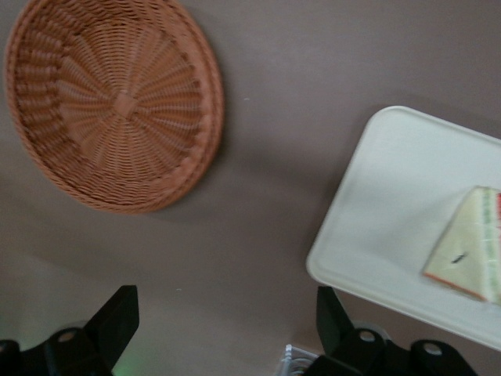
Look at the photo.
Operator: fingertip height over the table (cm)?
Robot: About 27.5 cm
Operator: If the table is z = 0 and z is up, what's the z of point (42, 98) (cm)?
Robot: About 2.5 cm
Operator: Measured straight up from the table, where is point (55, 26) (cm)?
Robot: About 3.1 cm
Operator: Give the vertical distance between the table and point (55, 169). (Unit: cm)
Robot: About 4.6 cm
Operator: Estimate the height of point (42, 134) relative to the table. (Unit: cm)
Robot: About 3.6 cm
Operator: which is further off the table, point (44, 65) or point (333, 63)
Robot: Point (44, 65)
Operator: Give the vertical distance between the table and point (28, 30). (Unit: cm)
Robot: About 4.7 cm
